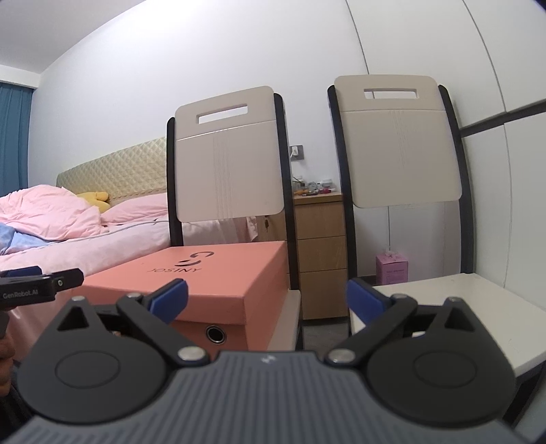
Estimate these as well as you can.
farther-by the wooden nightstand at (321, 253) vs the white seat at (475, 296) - 27 in
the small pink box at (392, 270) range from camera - 43 in
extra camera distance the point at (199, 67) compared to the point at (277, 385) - 56 in
